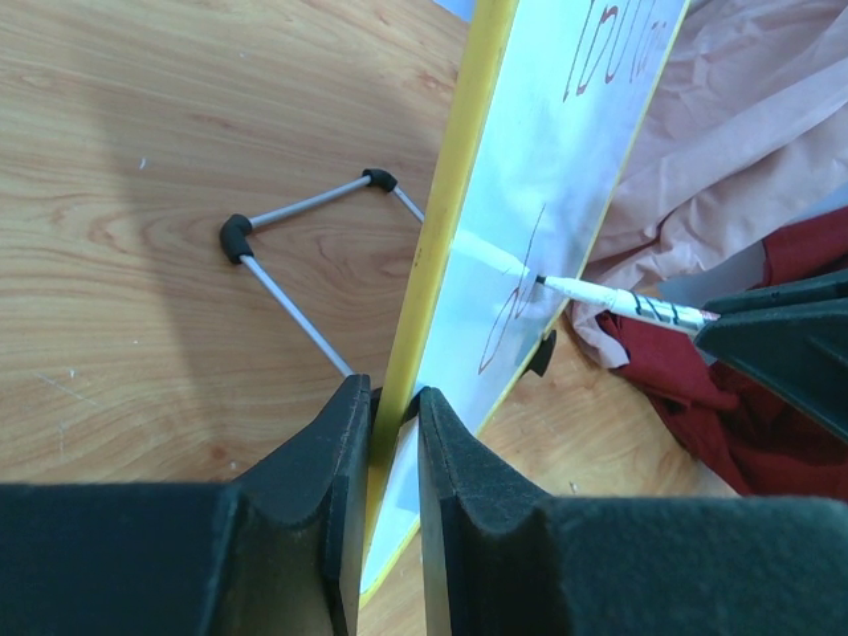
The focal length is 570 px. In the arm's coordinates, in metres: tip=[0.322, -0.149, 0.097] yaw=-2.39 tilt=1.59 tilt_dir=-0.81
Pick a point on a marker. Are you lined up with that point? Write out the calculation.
Marker: at (685, 318)
Where the gripper would land if it went straight down: (394, 395)
Offset right in the image ≈ 0.116 m
Offset up in the image ≈ 0.067 m
Image right, in the arm's axes = (cos(yaw), sin(yaw)) = (cos(-2.39), sin(-2.39)) = (-0.731, -0.683)
Image up, in the arm's axes = (-sin(yaw), cos(yaw)) = (0.683, -0.731)
Move = offset right · image right + offset up · image up = 0.116 · (-0.731, -0.683) + 0.067 · (0.683, -0.731) = (-0.039, -0.128) m
Target = tip + move = (0.322, -0.149) + (-0.039, -0.128) = (0.283, -0.277) m
Distance to move = √((-0.039)² + (-0.128)²) = 0.134 m
Lined up (within 0.02 m)? 0.134 ≥ 0.02, so no
